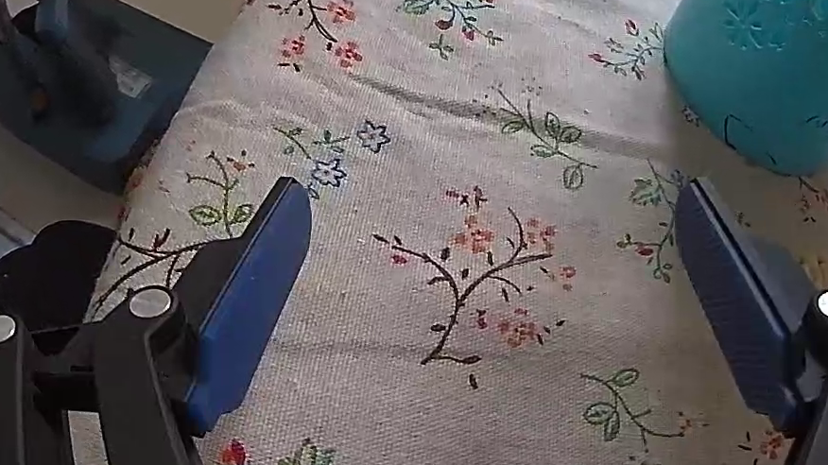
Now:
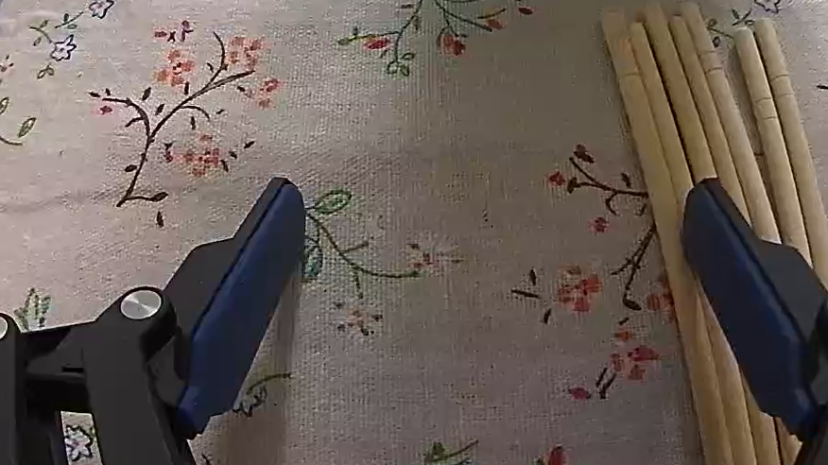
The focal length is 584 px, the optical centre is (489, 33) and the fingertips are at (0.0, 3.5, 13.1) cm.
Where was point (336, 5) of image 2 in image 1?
[610, 209]
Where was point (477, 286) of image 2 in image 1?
[718, 443]
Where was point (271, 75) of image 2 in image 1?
[568, 262]
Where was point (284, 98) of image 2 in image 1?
[583, 286]
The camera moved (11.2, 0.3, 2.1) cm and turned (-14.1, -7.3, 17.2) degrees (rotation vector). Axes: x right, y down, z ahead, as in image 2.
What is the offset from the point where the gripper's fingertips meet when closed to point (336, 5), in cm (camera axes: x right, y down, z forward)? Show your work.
Same point in image 1: (610, 209)
Lens distortion: small
With the camera's turn undone = (610, 209) rotated by (14.1, 7.3, -17.2) degrees = (710, 12)
Parallax in x = 710 - 336 = 374 px
Pixels from centre = 710 - 489 = 221 px
Depth = (focal length * move right - pixels from centre * move ahead) / parallax = (584 * 11.2 - 221 * 2.1) / 374 = (6540.8 - 464.1) / 374 = 6076.7 / 374 = 16.2 cm
Right of the camera = (x - centre x) * depth / focal length = (336 - 489) * 16.2 / 584 = -4.2 cm
Down from the camera = (y - centre y) * depth / focal length = (5 - 33) * 16.2 / 584 = -0.8 cm
Offset = (right, down, depth) - fingertips = (-4.2, -0.8, 16.2) - (0.0, 3.5, 13.1) = (-4.2, -4.3, 3.1) cm
Between the fingers? no
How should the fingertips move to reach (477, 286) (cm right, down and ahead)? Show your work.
Same point in image 1: (718, 443)
Lens distortion: too large to triangulate
Estimated depth ~ 11.6 cm
Right of the camera ~ -0.2 cm
Down from the camera ~ 5.4 cm
Offset = (right, down, depth) - fingertips = (-0.2, 5.4, 11.6) - (0.0, 3.5, 13.1) = (-0.2, 1.9, -1.5) cm
Between the fingers? maybe
